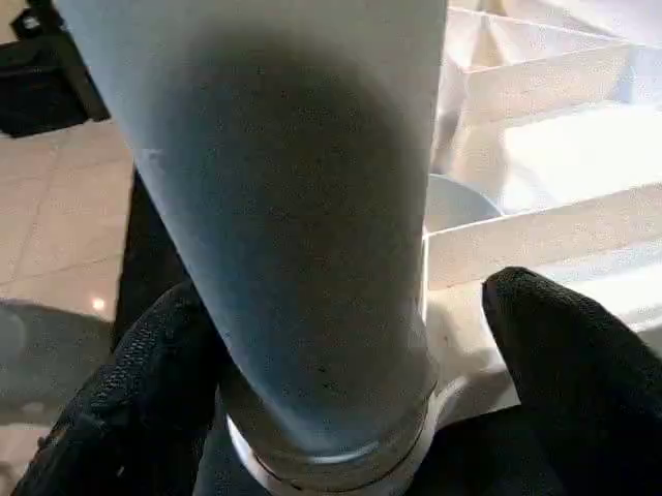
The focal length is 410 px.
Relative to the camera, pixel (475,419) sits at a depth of thirteen centimetres.
